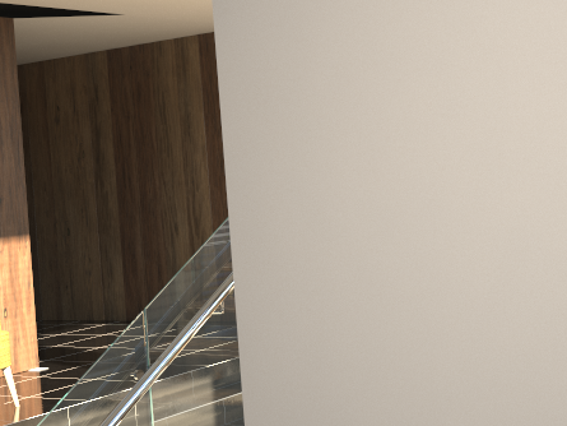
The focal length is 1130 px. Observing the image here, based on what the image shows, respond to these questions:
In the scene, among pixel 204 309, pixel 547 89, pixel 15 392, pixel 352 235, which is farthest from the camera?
pixel 15 392

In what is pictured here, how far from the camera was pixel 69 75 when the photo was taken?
38.5ft

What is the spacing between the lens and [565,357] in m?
0.54

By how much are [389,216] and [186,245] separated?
10374 millimetres

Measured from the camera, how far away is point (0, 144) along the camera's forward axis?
8772 mm

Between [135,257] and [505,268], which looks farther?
[135,257]

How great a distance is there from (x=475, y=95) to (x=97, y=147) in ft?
36.7

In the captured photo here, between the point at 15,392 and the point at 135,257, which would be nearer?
the point at 15,392

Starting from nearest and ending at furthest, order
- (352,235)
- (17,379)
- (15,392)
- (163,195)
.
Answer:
(352,235) < (15,392) < (17,379) < (163,195)

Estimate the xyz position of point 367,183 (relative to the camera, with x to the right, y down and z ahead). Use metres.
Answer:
(0.04, -0.02, 0.60)

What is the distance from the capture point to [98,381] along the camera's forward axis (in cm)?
419

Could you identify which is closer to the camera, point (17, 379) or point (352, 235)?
point (352, 235)

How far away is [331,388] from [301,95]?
161 millimetres

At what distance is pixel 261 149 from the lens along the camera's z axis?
64 centimetres

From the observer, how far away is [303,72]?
0.62 m

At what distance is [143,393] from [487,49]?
379 cm

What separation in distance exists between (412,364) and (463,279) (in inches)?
2.2

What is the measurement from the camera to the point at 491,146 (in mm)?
555

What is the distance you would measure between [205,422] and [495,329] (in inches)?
164

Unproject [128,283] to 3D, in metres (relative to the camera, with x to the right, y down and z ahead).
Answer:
(-1.51, 0.69, 11.43)

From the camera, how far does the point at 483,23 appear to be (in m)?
0.55

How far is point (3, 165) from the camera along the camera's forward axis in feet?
28.8

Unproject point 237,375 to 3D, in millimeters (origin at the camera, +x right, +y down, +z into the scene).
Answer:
(-184, 671, 4790)
